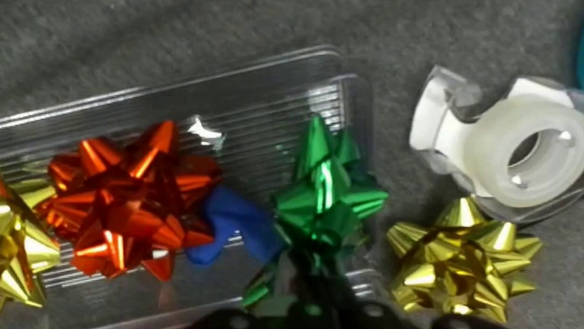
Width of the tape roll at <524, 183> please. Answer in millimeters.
~49 mm
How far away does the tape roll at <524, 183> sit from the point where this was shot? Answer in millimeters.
~217 mm
